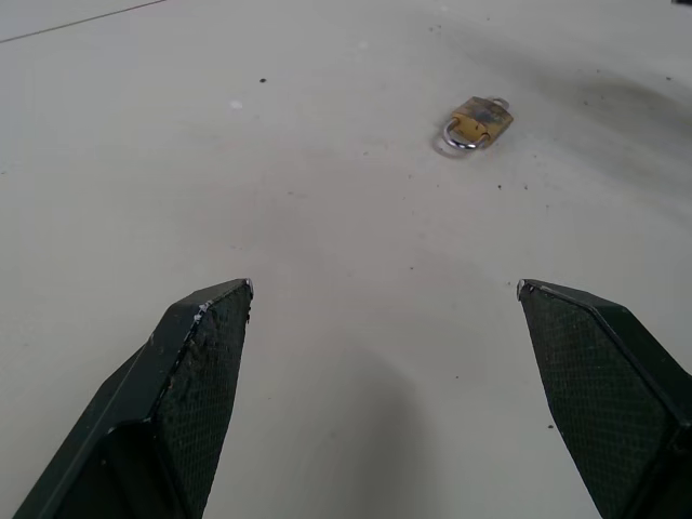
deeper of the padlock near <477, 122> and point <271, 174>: The padlock near <477, 122>
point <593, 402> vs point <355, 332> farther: Point <355, 332>
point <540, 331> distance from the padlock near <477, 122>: 5.6 inches
